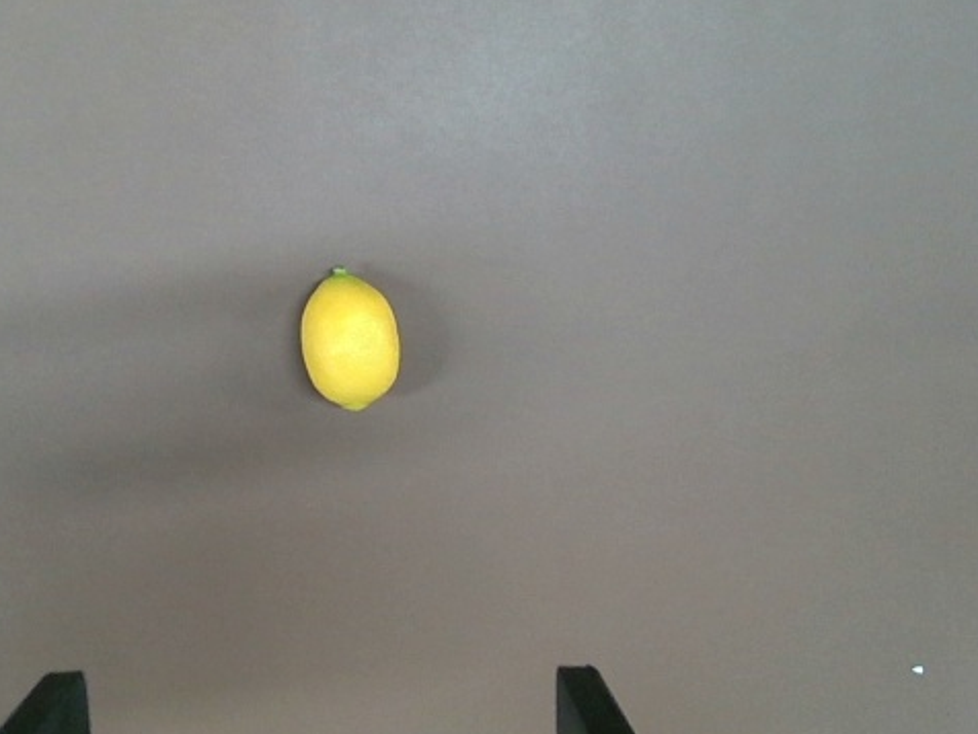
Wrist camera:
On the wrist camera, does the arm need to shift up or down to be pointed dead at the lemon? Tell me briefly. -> Up, as the camera sees it.
